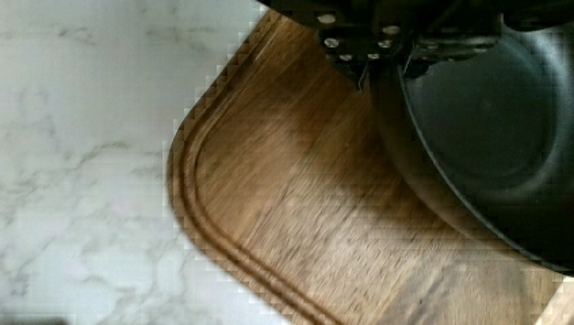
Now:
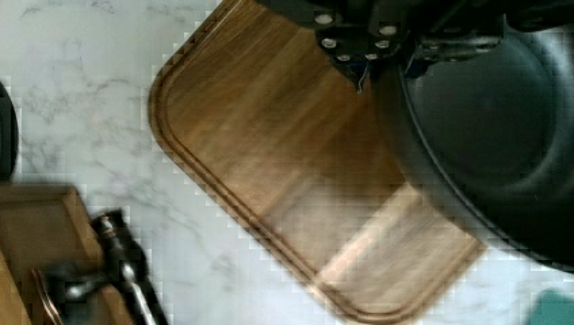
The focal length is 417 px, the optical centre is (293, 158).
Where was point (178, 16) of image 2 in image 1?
[195, 43]
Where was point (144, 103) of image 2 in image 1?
[158, 176]
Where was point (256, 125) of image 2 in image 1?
[336, 193]
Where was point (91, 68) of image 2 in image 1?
[68, 130]
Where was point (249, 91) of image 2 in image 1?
[321, 143]
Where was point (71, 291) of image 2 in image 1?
out of view
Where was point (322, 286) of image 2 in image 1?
out of view
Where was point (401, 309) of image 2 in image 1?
out of view
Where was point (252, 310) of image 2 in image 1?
out of view
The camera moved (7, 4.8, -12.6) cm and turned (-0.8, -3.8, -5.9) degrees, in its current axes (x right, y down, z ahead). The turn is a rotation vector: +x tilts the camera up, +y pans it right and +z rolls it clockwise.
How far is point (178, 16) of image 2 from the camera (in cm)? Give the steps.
Match in image 1: (195, 43)
Lens distortion: small
With the camera's turn undone = (195, 43) rotated by (0.8, 3.8, 5.9) degrees = (236, 30)
Disparity in x = 236 - 178 = 58 px
Pixels from centre = 236 - 293 = -57 px
Depth = (focal length · move right - pixels from centre · move ahead) / disparity = (417 · 7 - (-57) · (-12.6)) / 58 = (2919 - 718.2) / 58 = 2200.8 / 58 = 37.9 cm
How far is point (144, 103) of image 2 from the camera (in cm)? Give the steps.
Match in image 1: (158, 176)
Lens distortion: small
With the camera's turn undone = (158, 176) rotated by (0.8, 3.8, 5.9) degrees = (187, 158)
Disparity in y = 158 - 103 = 55 px
Pixels from centre = 158 - 158 = 0 px
Depth = (focal length · move down - pixels from centre · move ahead) / disparity = (417 · 4.8 - 0 · (-12.6)) / 55 = (2001.6 - 0) / 55 = 2001.6 / 55 = 36.4 cm
